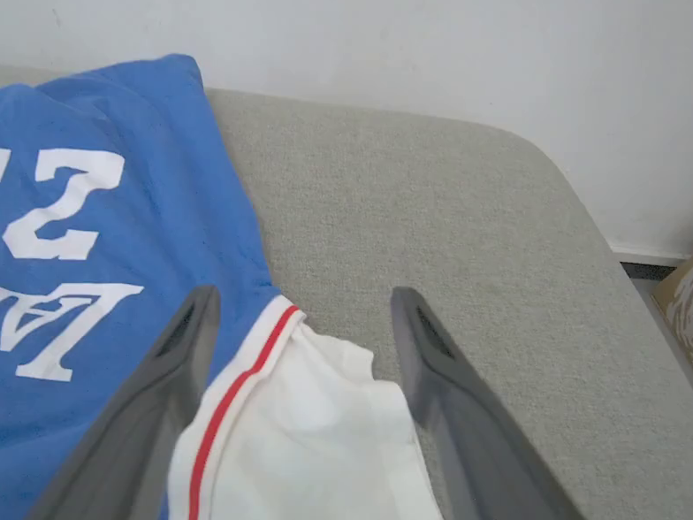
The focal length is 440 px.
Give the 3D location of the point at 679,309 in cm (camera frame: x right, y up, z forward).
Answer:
(58.1, -8.6, 80.7)

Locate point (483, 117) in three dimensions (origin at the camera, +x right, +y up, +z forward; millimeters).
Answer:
(191, 200, 621)

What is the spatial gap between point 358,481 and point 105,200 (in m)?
0.216

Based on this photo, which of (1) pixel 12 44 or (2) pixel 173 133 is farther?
(1) pixel 12 44

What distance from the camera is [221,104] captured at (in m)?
0.394

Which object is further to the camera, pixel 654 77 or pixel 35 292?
pixel 654 77

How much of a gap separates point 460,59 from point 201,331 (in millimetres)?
562

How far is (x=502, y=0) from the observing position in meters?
0.501

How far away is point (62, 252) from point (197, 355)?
0.663 ft

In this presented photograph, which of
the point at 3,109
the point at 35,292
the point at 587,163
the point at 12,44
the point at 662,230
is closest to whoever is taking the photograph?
the point at 35,292

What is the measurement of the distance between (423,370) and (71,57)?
63.5 centimetres

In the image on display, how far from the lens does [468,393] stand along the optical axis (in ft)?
0.261

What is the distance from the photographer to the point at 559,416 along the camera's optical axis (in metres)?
0.259

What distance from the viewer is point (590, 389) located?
10.92 inches

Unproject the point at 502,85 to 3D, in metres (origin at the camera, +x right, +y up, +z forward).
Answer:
(0.204, 0.231, 0.584)

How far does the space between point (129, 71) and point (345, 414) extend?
33.8 centimetres

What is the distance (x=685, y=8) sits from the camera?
518mm

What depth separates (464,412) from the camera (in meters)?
0.077

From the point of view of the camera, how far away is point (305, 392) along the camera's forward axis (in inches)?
8.35

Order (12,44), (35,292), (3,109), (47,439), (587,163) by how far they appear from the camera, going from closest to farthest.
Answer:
(47,439) → (35,292) → (3,109) → (12,44) → (587,163)

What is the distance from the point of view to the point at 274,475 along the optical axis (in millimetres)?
187

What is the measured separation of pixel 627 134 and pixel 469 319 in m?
0.541

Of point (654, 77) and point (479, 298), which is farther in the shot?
point (654, 77)
